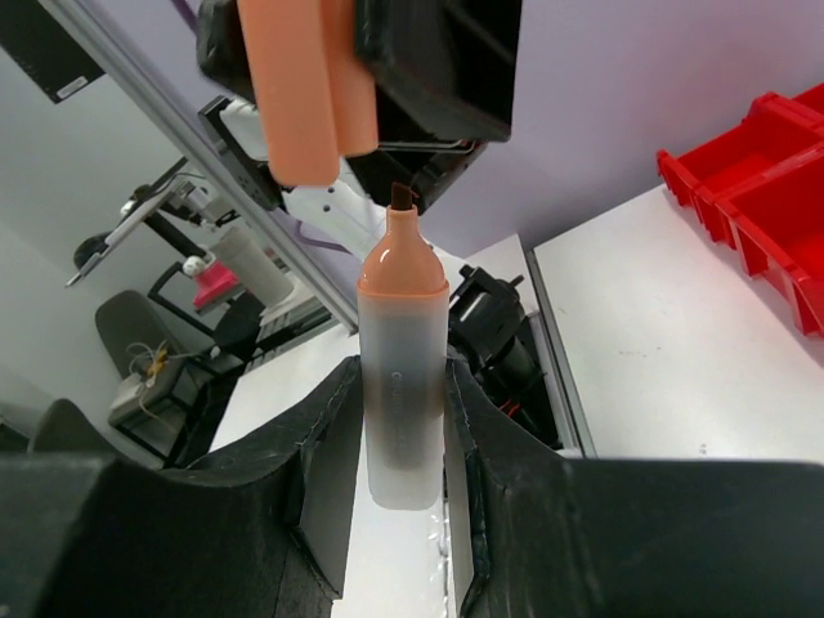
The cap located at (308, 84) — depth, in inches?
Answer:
3.5 in.
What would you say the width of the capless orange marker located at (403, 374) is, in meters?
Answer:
0.023 m.
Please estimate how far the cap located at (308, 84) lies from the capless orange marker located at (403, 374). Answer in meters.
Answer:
0.075 m.
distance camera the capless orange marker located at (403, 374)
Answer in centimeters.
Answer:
13.5 cm.
